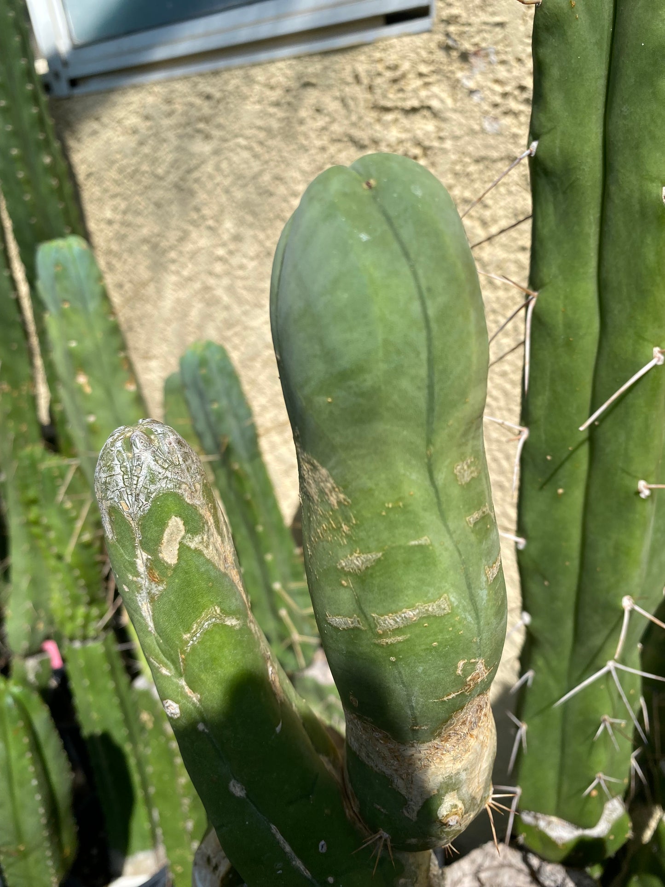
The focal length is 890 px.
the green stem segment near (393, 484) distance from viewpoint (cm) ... 24.2
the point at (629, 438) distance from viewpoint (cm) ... 32.4
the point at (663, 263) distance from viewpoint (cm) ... 29.5
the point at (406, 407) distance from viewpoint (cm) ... 23.6
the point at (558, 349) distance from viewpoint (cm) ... 32.8
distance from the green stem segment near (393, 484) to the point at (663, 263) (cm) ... 12.9
